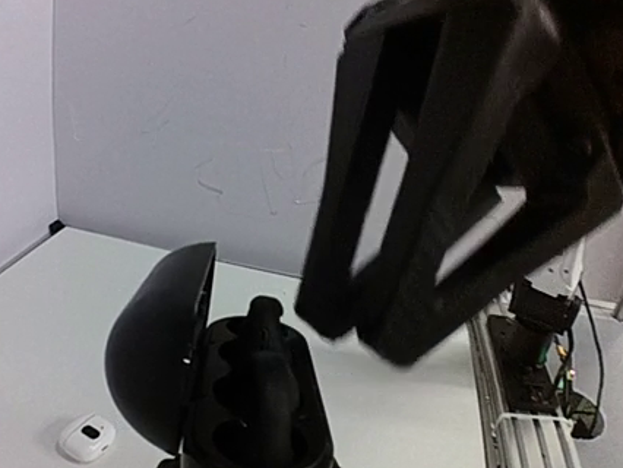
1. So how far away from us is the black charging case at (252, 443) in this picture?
Looks like 70 millimetres.
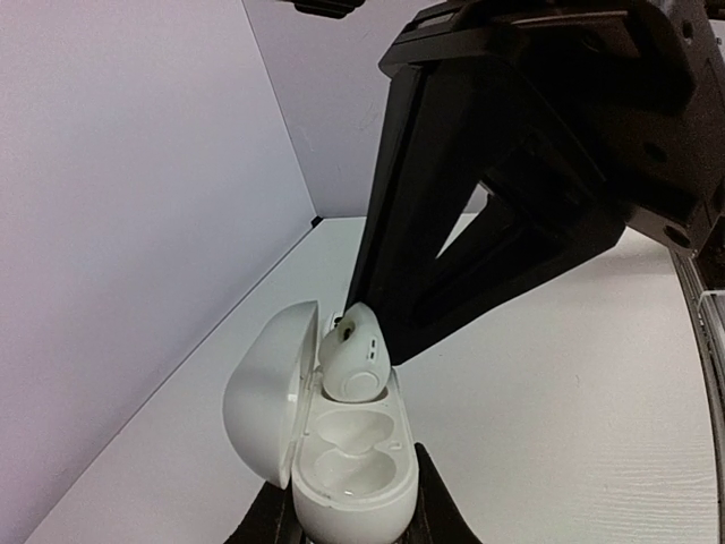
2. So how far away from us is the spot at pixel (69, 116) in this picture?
Looks like 418 millimetres.
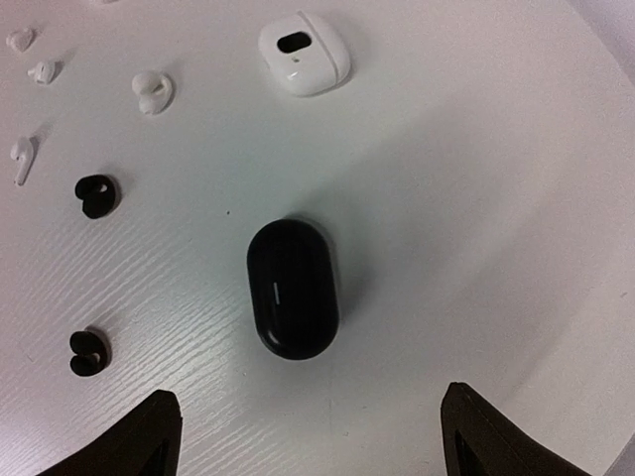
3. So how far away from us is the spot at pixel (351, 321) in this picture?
Looks like 173 millimetres.
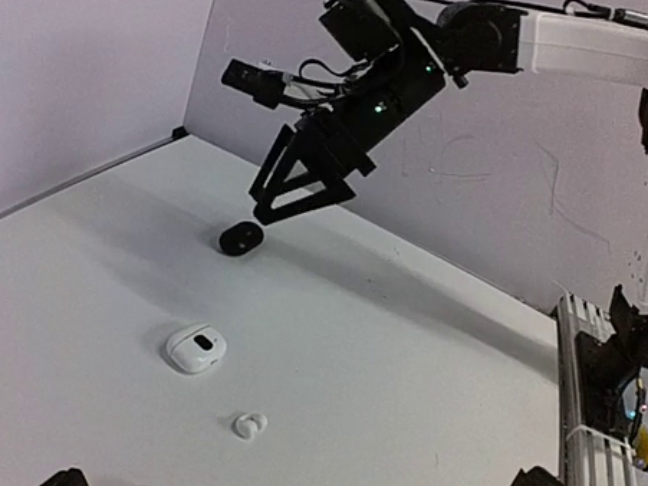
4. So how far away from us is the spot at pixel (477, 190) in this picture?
Looks like 744 millimetres.
